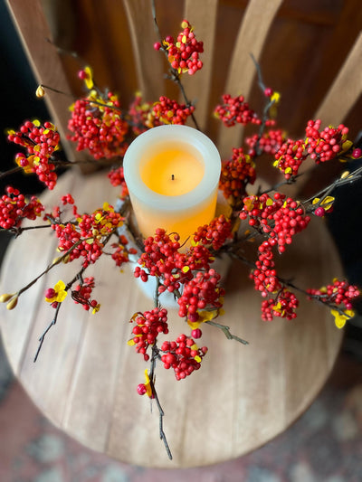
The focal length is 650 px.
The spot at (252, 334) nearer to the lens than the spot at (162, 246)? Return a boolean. false
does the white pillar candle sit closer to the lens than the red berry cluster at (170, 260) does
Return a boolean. false
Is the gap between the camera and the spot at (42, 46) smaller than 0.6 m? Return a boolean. false
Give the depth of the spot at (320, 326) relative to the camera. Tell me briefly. Maybe 0.843 m.
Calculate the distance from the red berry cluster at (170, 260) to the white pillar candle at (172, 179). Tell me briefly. Estimated: 0.120 m.
